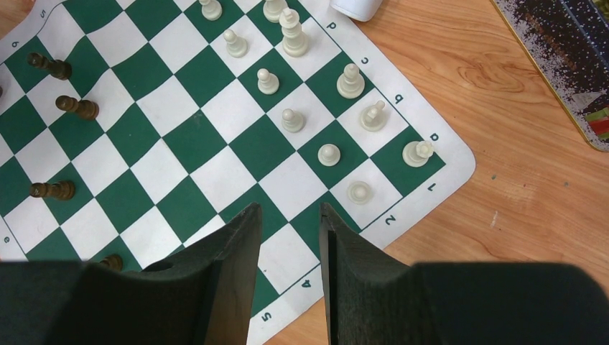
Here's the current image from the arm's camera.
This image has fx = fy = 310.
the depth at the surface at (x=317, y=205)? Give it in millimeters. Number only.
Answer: 222
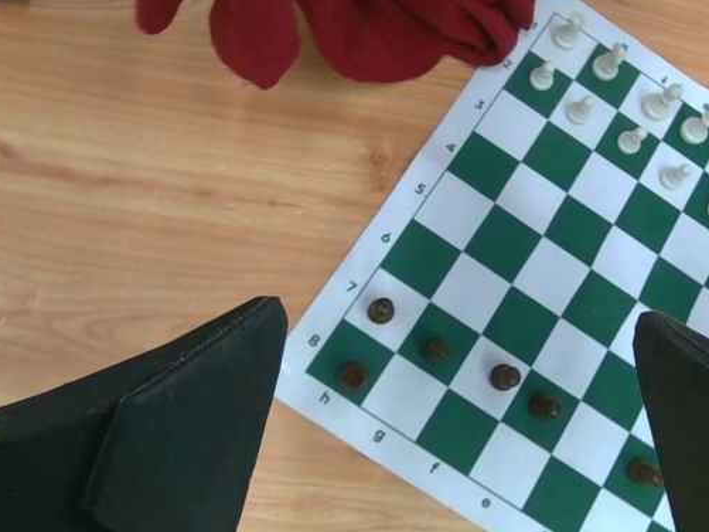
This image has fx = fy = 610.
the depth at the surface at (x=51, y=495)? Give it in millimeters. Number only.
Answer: 74
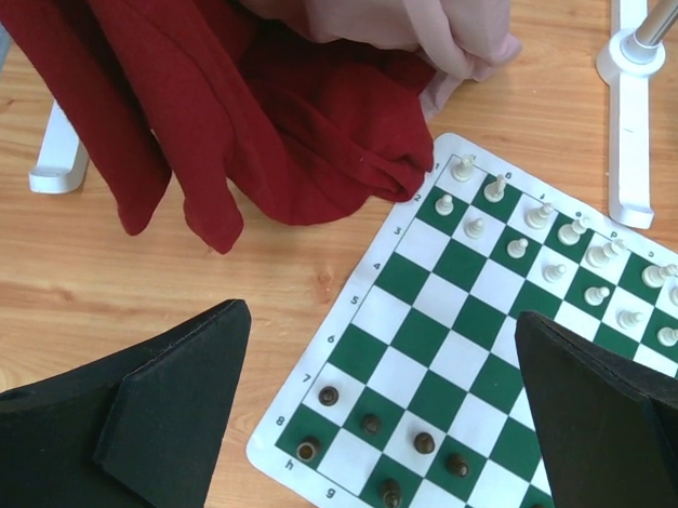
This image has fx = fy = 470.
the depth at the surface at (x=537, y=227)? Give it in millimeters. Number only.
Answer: 404
